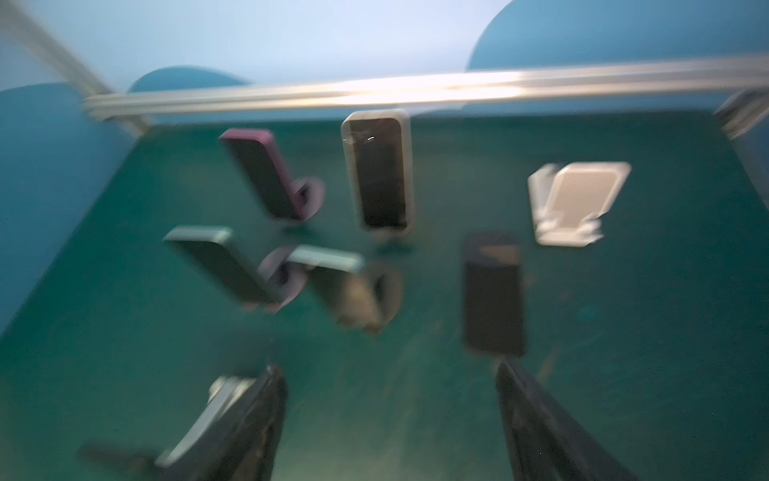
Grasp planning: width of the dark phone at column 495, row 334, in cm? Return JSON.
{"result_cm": 7.1}
